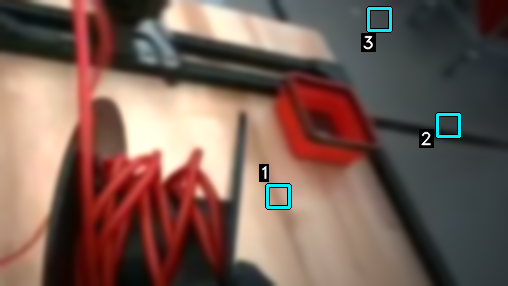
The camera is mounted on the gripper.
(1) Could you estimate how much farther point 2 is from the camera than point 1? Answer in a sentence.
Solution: The range offset of point 2 beyond point 1 is 215 cm.
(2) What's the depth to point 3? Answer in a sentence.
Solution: Point 3 sits 321 cm from the camera.
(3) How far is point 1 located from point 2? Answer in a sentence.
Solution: As the crow flies, point 1 to point 2 is 233 cm.
